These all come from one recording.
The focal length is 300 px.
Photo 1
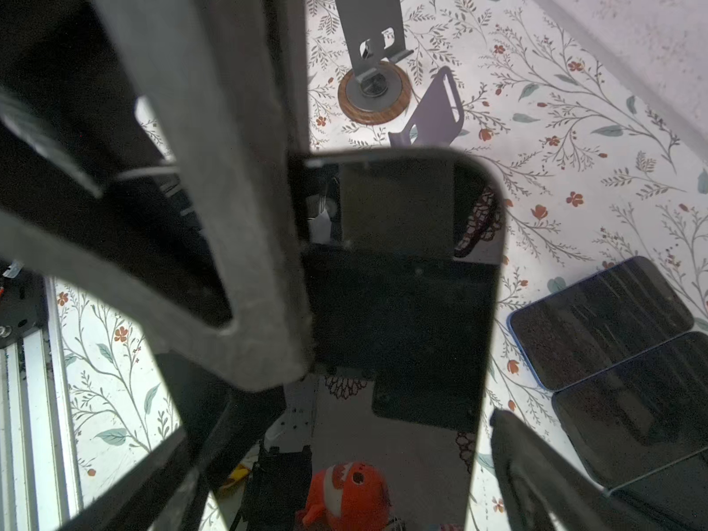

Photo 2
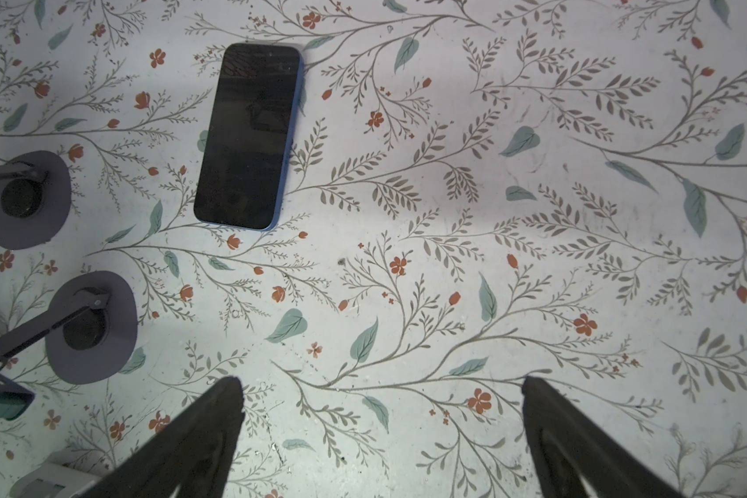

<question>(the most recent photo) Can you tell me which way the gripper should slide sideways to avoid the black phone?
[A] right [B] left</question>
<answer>A</answer>
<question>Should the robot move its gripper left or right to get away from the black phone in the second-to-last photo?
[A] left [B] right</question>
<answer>A</answer>
